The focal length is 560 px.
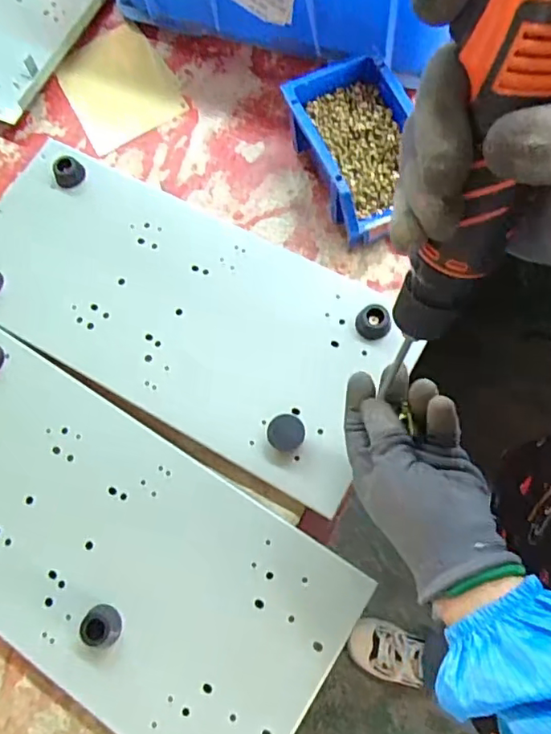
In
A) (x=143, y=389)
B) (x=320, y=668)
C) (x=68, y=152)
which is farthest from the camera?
(x=68, y=152)

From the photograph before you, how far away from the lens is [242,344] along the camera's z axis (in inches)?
20.03

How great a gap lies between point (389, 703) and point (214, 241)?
3.418 feet

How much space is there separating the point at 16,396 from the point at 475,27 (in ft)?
1.501

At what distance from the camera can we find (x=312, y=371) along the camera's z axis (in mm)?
495

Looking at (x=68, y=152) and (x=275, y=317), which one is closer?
(x=275, y=317)

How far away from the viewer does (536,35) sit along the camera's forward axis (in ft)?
0.580

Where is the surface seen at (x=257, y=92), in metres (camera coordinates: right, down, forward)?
(-0.020, -0.307, 0.624)

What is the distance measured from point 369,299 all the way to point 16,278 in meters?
0.340

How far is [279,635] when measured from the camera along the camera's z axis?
432 mm

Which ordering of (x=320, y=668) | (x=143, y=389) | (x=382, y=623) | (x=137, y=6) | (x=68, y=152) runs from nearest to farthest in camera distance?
(x=320, y=668)
(x=143, y=389)
(x=68, y=152)
(x=137, y=6)
(x=382, y=623)

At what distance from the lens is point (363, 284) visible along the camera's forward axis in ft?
1.725

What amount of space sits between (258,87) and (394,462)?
46.9 cm

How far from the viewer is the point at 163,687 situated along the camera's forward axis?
16.88 inches

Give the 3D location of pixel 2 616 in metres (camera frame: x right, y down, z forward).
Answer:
(-0.221, 0.202, 0.452)

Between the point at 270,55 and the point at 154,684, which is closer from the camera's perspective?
the point at 154,684

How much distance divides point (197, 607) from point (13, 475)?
197 millimetres

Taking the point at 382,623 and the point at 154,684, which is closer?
the point at 154,684

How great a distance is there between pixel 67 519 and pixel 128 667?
12.7 centimetres

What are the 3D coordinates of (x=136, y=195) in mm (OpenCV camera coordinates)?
(-140, -172, 559)

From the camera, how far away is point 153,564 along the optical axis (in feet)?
1.486

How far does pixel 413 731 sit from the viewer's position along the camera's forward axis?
1.111 metres

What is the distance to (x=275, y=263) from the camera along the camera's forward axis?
53.0 centimetres
